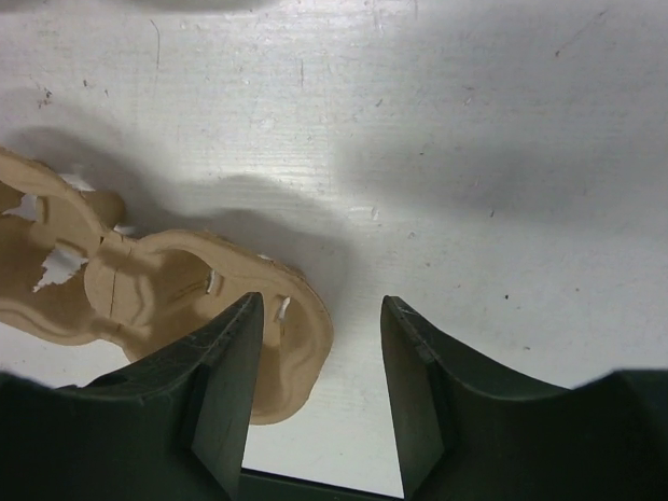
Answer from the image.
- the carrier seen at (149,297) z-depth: 0.20 m
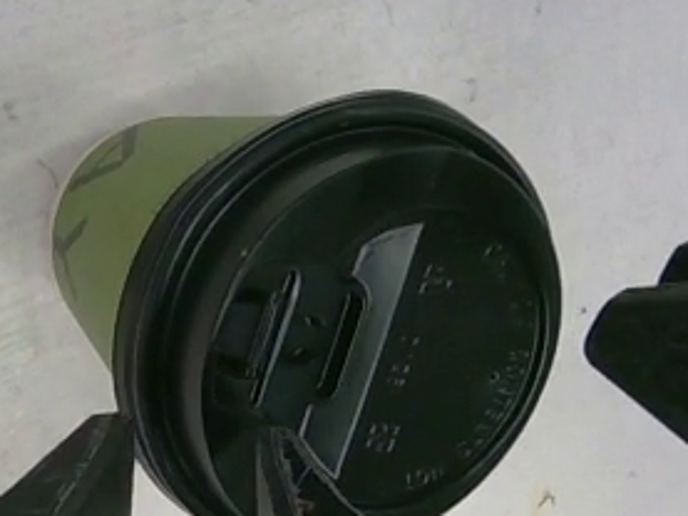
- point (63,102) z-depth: 0.25 m
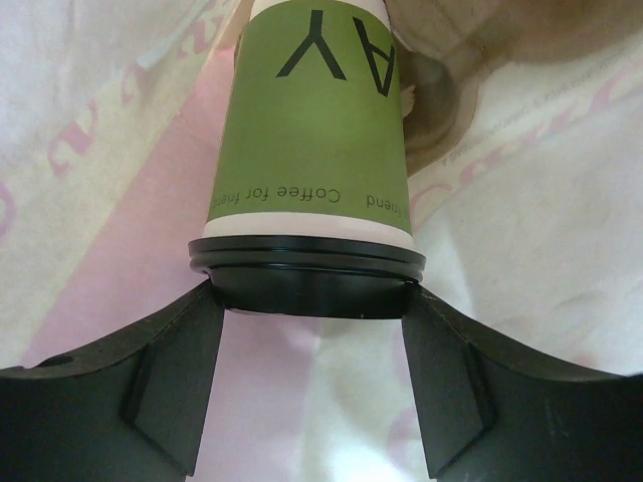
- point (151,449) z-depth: 0.08 m
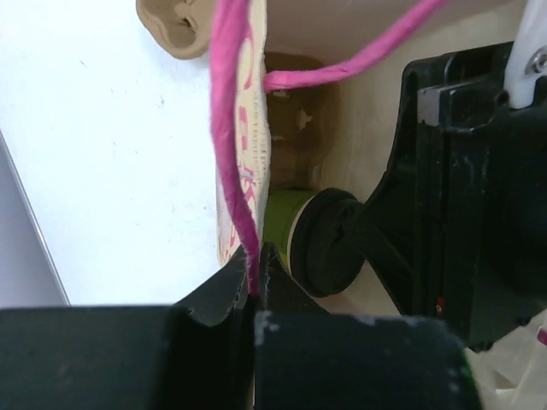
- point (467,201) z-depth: 0.09 m
